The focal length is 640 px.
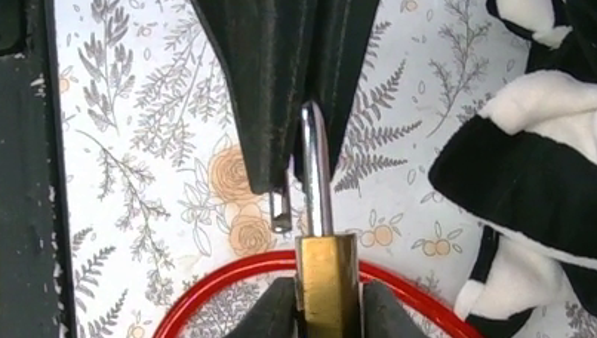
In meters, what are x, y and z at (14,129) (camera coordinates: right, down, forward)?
(-0.187, -0.025, 0.435)

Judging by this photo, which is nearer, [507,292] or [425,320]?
[507,292]

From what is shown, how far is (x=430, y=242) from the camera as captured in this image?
388 millimetres

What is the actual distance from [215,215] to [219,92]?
3.24 inches

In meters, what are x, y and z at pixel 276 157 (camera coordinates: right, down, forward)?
(-0.004, -0.002, 0.128)

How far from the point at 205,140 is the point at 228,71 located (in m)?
0.284

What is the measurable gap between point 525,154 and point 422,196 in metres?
0.072

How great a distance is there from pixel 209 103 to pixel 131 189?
0.075m

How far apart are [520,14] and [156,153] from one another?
0.243m

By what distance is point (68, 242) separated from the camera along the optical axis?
417mm

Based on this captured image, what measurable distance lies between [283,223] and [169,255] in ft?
0.907

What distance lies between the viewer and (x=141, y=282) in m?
0.400

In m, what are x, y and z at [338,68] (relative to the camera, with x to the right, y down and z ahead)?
(0.008, -0.019, 0.123)

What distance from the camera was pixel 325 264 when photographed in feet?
0.387

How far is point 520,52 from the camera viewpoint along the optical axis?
41.5 cm

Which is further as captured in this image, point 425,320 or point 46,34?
point 46,34

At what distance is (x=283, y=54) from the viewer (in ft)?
0.388

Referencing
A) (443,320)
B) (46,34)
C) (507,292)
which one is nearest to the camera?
(507,292)

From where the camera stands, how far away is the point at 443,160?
1.187 ft

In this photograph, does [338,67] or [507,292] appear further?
[507,292]

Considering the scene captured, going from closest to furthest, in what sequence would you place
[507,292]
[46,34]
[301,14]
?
[301,14] < [507,292] < [46,34]

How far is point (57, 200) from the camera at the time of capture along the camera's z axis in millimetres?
422

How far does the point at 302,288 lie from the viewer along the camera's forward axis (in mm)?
118
